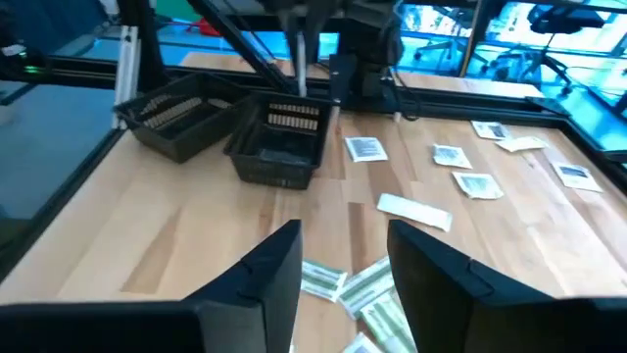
Question: how far to the white packet at pixel (395, 205) from the fingertips
Answer in cm.
Answer: 29.9 cm

